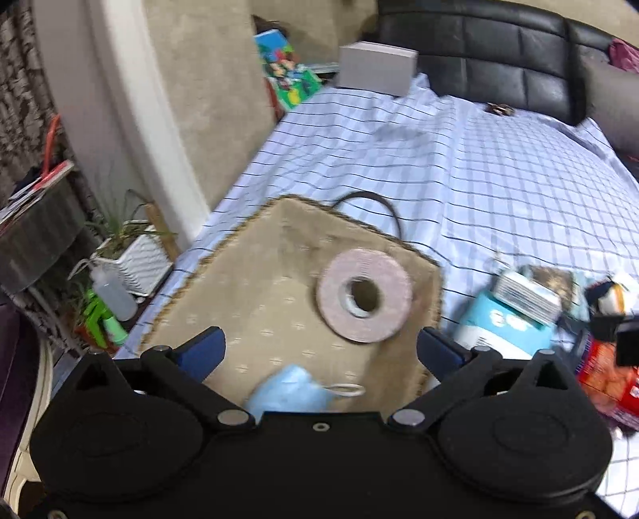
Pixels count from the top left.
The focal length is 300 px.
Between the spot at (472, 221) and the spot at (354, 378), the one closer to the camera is the spot at (354, 378).
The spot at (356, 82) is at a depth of 68 cm.
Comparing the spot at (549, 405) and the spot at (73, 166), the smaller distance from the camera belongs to the spot at (549, 405).
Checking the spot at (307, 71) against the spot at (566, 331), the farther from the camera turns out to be the spot at (307, 71).
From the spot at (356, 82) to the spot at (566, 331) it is 72 cm.
